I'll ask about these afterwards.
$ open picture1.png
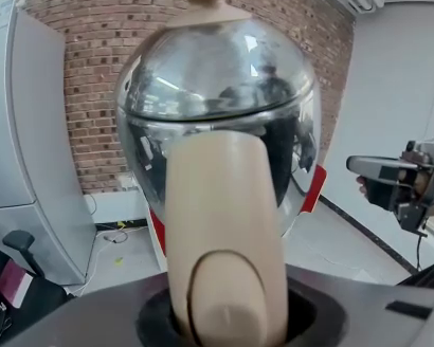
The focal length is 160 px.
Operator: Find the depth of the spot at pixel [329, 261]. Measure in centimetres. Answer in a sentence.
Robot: The camera is 109.1 centimeters from the spot at pixel [329, 261].
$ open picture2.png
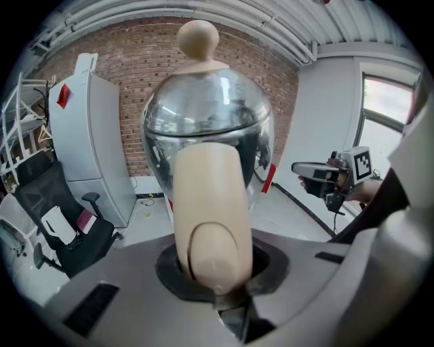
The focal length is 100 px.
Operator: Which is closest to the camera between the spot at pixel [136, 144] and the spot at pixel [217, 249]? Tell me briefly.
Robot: Should be the spot at pixel [217, 249].
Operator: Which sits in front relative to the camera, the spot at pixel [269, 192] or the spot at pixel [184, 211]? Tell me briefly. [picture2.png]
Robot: Going with the spot at pixel [184, 211].
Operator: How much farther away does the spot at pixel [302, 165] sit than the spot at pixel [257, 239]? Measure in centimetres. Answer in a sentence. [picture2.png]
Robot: The gap is 12.7 centimeters.
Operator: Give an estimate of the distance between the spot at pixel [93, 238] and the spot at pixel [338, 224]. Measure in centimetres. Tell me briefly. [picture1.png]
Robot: About 248.0 centimeters apart.
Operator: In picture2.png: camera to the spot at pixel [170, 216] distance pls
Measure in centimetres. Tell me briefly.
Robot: Approximately 105.8 centimeters.
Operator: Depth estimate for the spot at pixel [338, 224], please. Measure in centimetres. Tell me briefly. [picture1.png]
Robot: Approximately 150.0 centimeters.
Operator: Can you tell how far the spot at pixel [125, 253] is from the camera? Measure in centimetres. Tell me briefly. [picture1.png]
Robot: Estimated at 108.8 centimeters.
